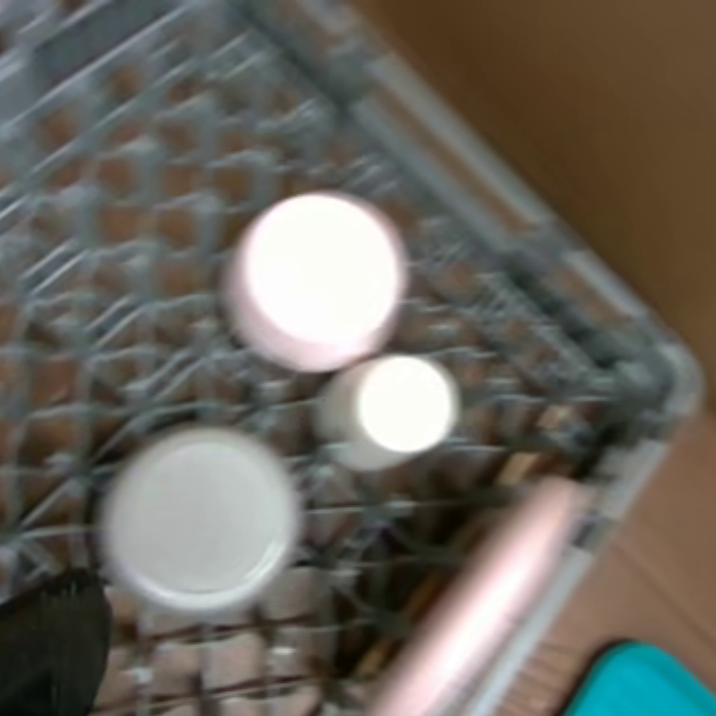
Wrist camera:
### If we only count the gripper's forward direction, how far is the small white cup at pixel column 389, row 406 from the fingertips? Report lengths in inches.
10.5

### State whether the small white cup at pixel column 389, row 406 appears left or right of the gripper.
left

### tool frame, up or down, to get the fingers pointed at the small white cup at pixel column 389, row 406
down

